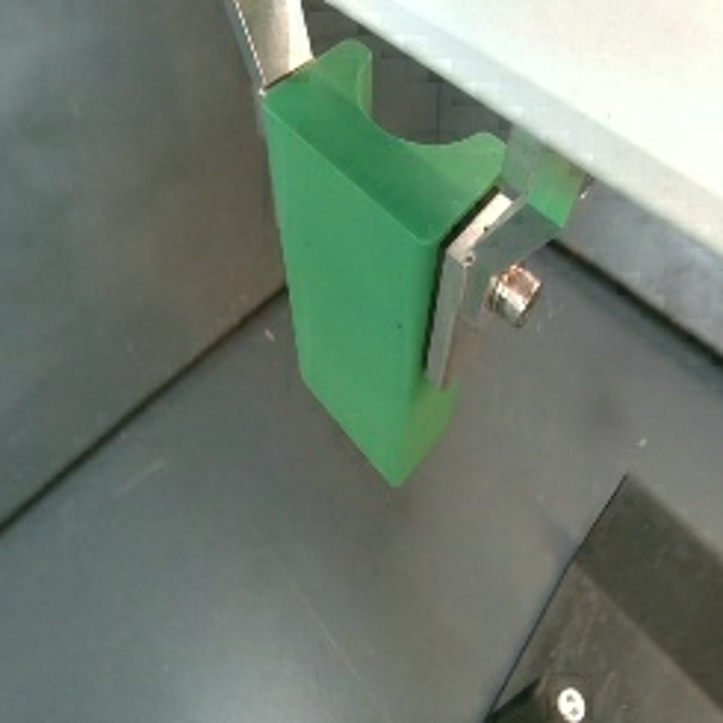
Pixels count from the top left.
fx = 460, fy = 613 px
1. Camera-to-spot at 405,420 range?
15.4 centimeters
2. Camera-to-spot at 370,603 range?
21.9 centimeters
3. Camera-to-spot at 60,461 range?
23.7 centimeters
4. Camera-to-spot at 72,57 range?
23.4 centimeters
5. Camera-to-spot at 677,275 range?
29.1 centimeters
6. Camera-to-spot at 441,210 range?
10.8 centimeters
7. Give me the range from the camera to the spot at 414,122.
35.8 centimeters
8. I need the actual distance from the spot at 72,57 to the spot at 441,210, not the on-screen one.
23.1 centimeters
